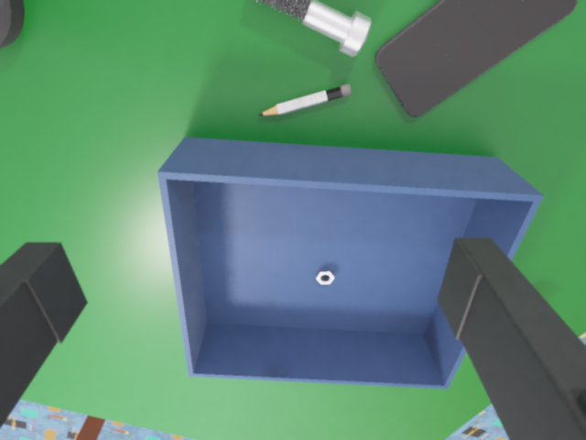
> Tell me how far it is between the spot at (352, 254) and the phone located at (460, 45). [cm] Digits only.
23.8
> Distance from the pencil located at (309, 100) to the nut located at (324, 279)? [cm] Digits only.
21.8
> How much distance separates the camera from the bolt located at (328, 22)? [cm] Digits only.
28.1
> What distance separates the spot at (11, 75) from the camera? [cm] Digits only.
32.9
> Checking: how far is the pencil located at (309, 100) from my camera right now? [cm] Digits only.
32.9
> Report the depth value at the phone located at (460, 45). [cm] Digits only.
30.4
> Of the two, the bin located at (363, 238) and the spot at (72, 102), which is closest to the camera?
spot at (72, 102)
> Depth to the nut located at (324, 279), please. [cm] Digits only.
44.6
